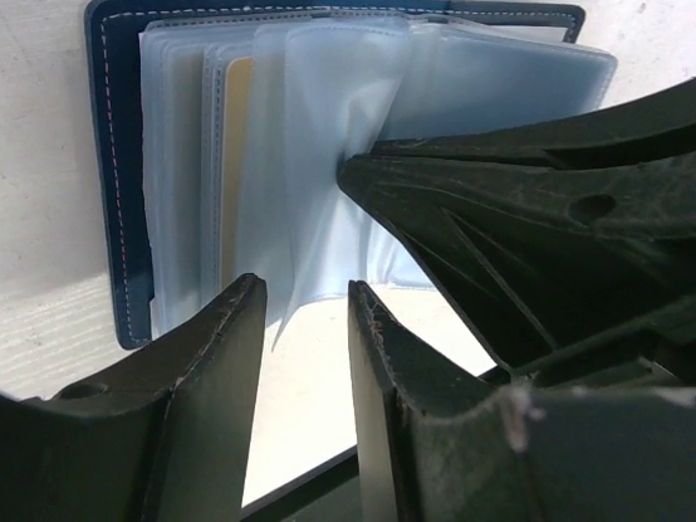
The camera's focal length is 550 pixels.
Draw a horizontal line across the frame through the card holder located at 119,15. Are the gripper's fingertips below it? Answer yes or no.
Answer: Yes.
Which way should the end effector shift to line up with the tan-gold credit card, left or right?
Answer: Left, judging by the image.
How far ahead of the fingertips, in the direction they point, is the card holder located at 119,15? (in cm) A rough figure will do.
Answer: Approx. 3 cm.
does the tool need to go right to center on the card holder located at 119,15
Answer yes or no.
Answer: No
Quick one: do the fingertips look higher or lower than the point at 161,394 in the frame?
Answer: The fingertips are higher in the frame.
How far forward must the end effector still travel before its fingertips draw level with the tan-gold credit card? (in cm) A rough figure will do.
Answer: Approximately 3 cm.
